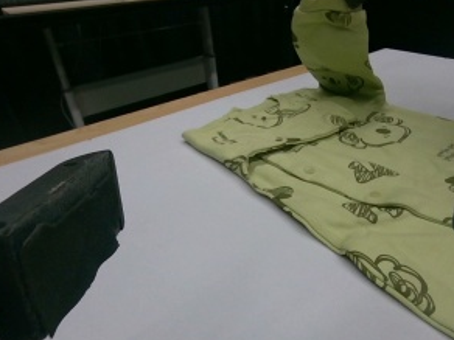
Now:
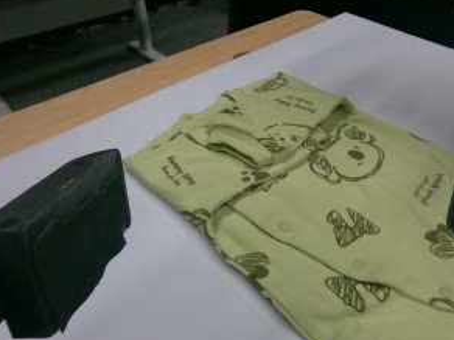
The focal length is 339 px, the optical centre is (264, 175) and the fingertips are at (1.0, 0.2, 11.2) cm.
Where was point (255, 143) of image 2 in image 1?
[291, 122]
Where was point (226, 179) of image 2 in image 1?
[262, 140]
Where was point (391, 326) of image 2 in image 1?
[401, 234]
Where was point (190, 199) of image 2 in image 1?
[231, 152]
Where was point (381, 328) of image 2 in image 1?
[392, 234]
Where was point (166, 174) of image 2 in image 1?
[214, 141]
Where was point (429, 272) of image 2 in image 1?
[445, 201]
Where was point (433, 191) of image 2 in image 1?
out of view
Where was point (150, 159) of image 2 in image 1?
[203, 133]
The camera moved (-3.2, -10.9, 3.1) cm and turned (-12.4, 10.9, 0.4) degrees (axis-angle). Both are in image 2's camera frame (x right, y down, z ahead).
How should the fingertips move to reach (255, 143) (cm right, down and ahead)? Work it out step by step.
Same point in image 1: (291, 122)
Lens distortion: small
Without the rotation = (291, 122) rotated by (12.4, -10.9, -0.4) degrees = (225, 42)
Disparity in y = 42 - 143 = -101 px
Pixels from centre = 42 - 175 = -133 px
Depth = (focal length * move down - pixels from centre * move ahead) / disparity = (339 * (-10.9) - (-133) * 3.1) / (-101) = (-3695.1 - (-412.3)) / (-101) = -3282.8 / (-101) = 32.5 cm
Right of the camera = (x - centre x) * depth / focal length = (255 - 264) * 32.5 / 339 = -0.9 cm
Down from the camera = (y - centre y) * depth / focal length = (143 - 175) * 32.5 / 339 = -3.1 cm
From the fingertips = (right, down, depth) - fingertips = (-0.9, -3.1, 32.5) - (1.0, 0.2, 11.2) = (-1.9, -3.3, 21.3) cm
Between the fingers? no
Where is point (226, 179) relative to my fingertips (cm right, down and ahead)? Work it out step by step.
Same point in image 1: (262, 140)
Lens distortion: small
Without the rotation = (262, 140) rotated by (12.4, -10.9, -0.4) degrees = (194, 61)
Disparity in y = 61 - 179 = -118 px
Pixels from centre = 61 - 175 = -114 px
Depth = (focal length * move down - pixels from centre * move ahead) / disparity = (339 * (-10.9) - (-114) * 3.1) / (-118) = (-3695.1 - (-353.4)) / (-118) = -3341.7 / (-118) = 28.3 cm
Right of the camera = (x - centre x) * depth / focal length = (226 - 264) * 28.3 / 339 = -3.2 cm
Down from the camera = (y - centre y) * depth / focal length = (179 - 175) * 28.3 / 339 = 0.3 cm
From the fingertips = (right, down, depth) - fingertips = (-3.2, 0.3, 28.3) - (1.0, 0.2, 11.2) = (-4.2, 0.1, 17.1) cm
Between the fingers? no
